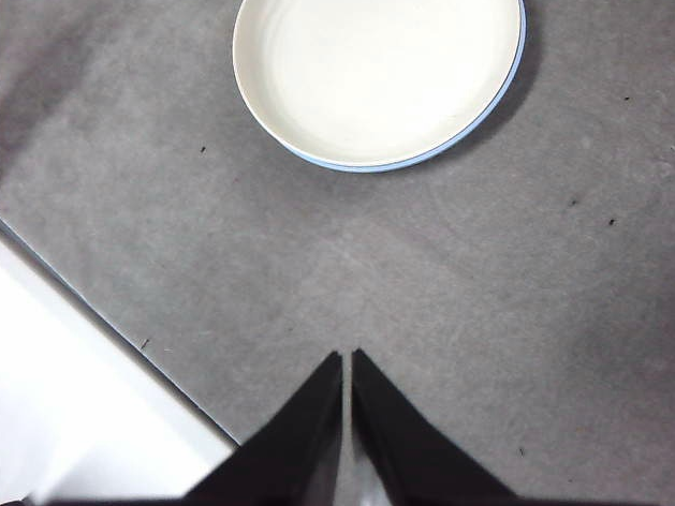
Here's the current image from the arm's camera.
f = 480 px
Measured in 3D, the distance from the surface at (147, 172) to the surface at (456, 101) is 9.9 inches.
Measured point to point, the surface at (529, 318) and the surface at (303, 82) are 9.4 inches apart.
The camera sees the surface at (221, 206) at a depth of 14.8 inches.
